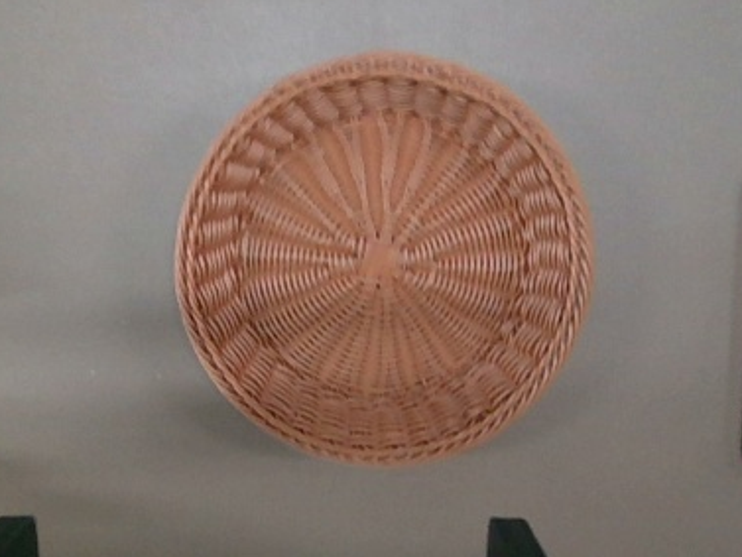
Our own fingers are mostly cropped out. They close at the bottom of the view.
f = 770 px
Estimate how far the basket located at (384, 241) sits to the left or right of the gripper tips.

About 0.059 metres right, I think.

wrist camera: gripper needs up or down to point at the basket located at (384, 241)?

Up, in the image.

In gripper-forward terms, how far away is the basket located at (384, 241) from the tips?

Around 0.424 metres forward.

